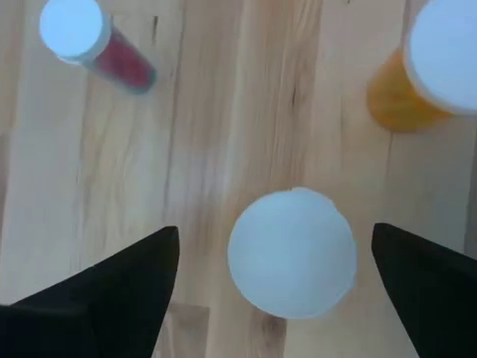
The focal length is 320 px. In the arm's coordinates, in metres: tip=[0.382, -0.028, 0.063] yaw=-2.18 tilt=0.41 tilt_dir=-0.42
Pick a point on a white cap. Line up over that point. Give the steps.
White cap: pixel (292, 254)
Spot straight below the gripper: (273, 238)
Error right in the image ≈ 0.006 m
Error up in the image ≈ -0.005 m
Image right, in the arm's axes = (cos(yaw), sin(yaw)) = (cos(-2.18), sin(-2.18)) = (-0.572, -0.820)
Image up, in the arm's axes = (-sin(yaw), cos(yaw)) = (0.820, -0.572)
Move = error right × image right + error up × image up = 0.006 × (-0.572, -0.820) + (-0.005) × (0.820, -0.572) = (-0.008, -0.002) m
Goal = tip + move = (0.382, -0.028) + (-0.008, -0.002) = (0.374, -0.030) m
Length of the move = √((-0.008)² + (-0.002)²) = 0.008 m
Already lined up (within 0.02 m)? 0.008 < 0.02, so yes
